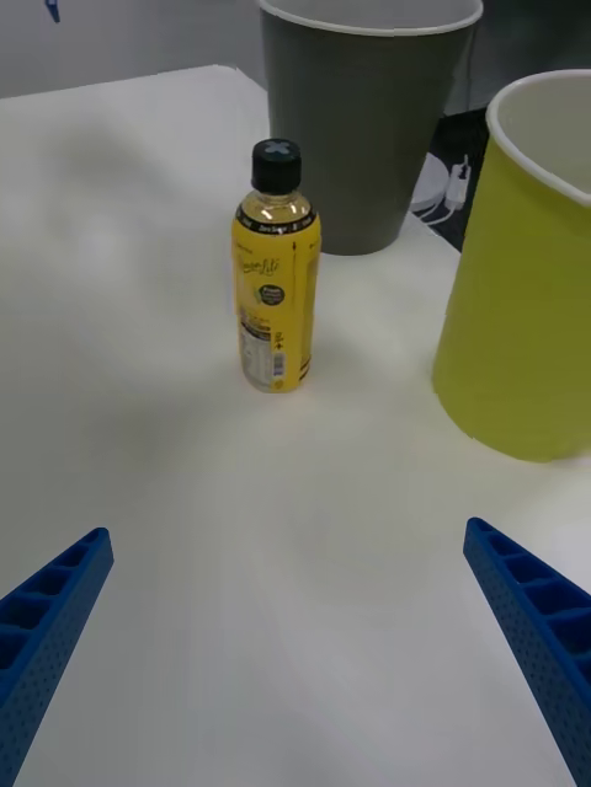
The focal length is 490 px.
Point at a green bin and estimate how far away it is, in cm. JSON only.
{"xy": [525, 271], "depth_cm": 28.9}
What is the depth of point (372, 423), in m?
0.423
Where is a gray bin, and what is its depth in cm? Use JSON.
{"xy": [363, 117], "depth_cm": 43.3}
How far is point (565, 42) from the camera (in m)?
2.503
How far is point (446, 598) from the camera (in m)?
0.334
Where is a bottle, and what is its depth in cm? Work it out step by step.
Position in the image: (276, 271)
Edge pixels: (233, 265), (318, 265)
Apparent size = 318 - 233 = 85 px
Physical size ~ 6.1 cm
Depth = focal length * physical size / apparent size = 490 * 6.1 / 85 = 35.2 cm
